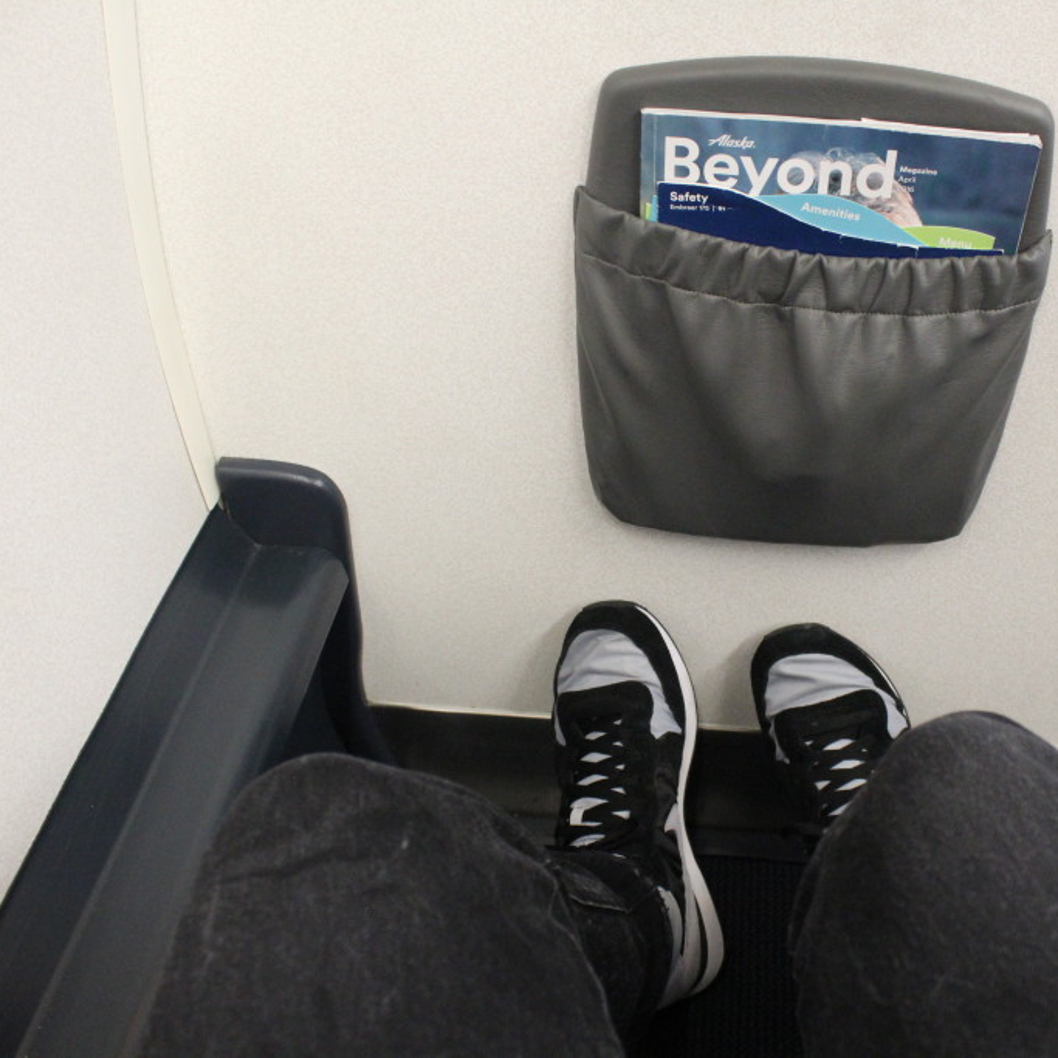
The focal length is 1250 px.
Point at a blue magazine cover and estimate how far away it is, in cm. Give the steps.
Position in the image: (837, 183)
Opposite edges: (640, 168), (1030, 199)
Span in the image = sqrt((1030 - 640)^2 + (199 - 168)^2) = 391 px
Real span: about 18.9 cm
Distance = focal length * real span / span in the image = 1250 * 18.9 / 391 = 60.4 cm
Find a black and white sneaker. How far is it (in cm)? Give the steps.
Position in the image: (635, 769)
Opposite edges: (594, 603), (690, 993)
Span in the image = sqrt((690 - 594)^2 + (993 - 603)^2) = 402 px
Real span: about 27.4 cm
Distance = focal length * real span / span in the image = 1250 * 27.4 / 402 = 85.2 cm
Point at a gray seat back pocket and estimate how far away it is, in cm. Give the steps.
Position in the image: (789, 380)
Opposite edges: (580, 366), (1009, 398)
Span in the image = sqrt((1009 - 580)^2 + (398 - 366)^2) = 430 px
Real span: about 22.8 cm
Distance = focal length * real span / span in the image = 1250 * 22.8 / 430 = 66.3 cm
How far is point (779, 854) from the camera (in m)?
0.95
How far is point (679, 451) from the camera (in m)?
0.71
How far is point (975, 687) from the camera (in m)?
0.88
